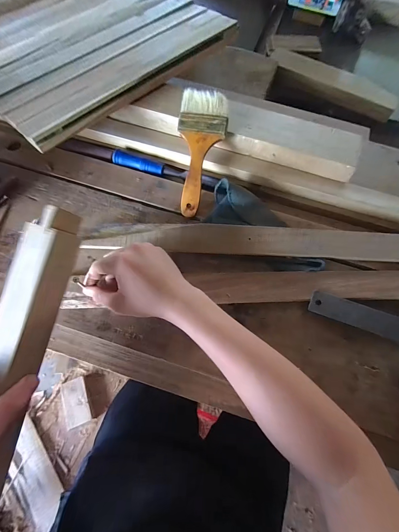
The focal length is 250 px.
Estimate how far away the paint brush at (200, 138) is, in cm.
38.3
